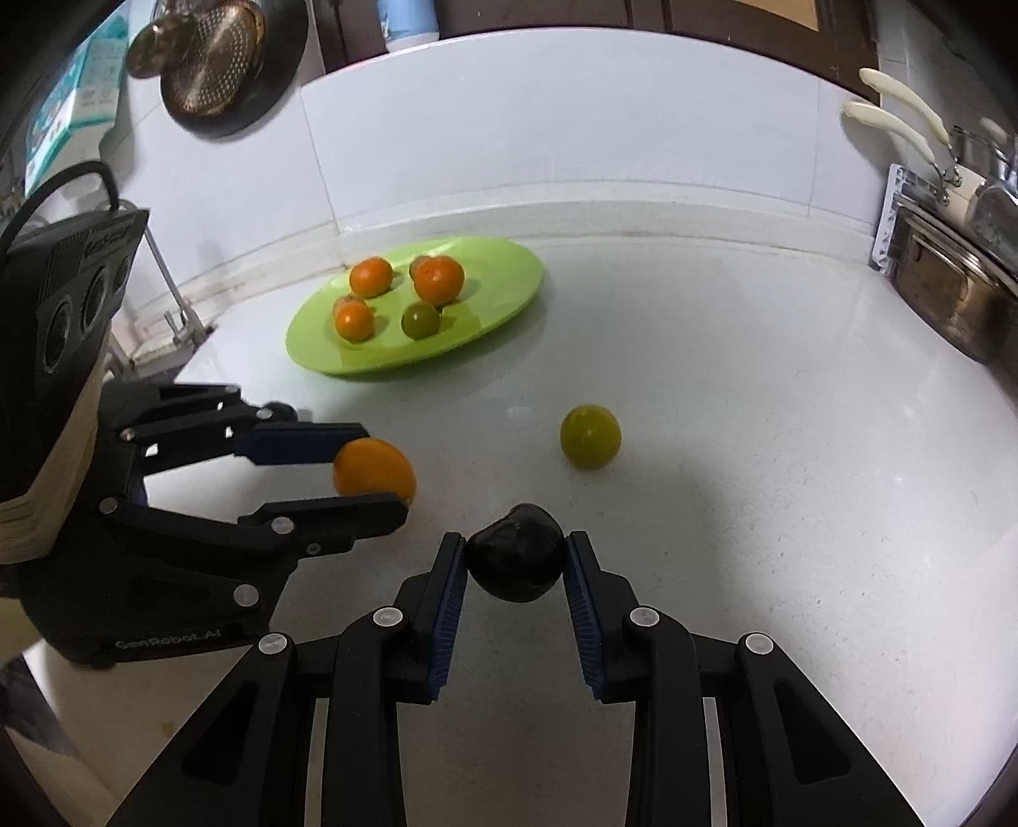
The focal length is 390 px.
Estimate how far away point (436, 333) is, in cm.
25.8
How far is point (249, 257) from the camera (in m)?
0.402
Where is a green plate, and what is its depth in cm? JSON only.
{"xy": [503, 271], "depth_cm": 30.9}
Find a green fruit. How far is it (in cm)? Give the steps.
Pixel: (588, 434)
Edges: (590, 404), (590, 469)
Apparent span = 469 - 404 = 65 px
True span: about 2.9 cm
Depth = focal length * true span / apparent span = 390 * 2.9 / 65 = 17.4 cm
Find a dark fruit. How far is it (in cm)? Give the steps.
Pixel: (514, 558)
Edges: (479, 584), (561, 528)
Apparent span = sqrt((561 - 479)^2 + (584 - 528)^2) = 99 px
True span: about 2.9 cm
Depth = focal length * true span / apparent span = 390 * 2.9 / 99 = 11.4 cm
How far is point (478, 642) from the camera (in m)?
0.134
